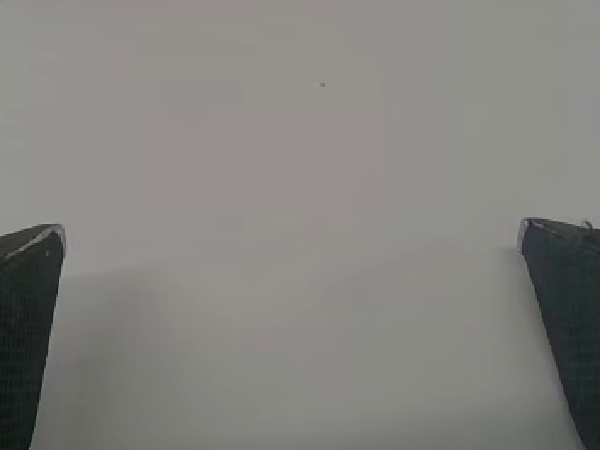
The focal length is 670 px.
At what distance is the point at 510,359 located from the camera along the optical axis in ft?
0.332

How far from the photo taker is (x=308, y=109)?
140 mm

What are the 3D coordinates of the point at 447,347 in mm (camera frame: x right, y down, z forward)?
(22, 18, 102)

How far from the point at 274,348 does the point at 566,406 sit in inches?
1.63

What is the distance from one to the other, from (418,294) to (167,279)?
0.040m

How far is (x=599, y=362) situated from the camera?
85 millimetres

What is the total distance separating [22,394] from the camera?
7.6cm

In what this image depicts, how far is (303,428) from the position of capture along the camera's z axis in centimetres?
9.3

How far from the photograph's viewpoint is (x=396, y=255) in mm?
112

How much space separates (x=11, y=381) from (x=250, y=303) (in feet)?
0.133

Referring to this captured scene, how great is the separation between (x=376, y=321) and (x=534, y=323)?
24 mm

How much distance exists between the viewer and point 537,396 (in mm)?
98

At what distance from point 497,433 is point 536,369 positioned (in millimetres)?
12

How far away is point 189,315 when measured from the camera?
4.05 inches

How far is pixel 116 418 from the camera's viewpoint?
0.088m

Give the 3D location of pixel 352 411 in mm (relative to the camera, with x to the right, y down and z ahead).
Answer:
(7, 26, 96)

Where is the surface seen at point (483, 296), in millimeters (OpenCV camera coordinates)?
(28, 11, 108)
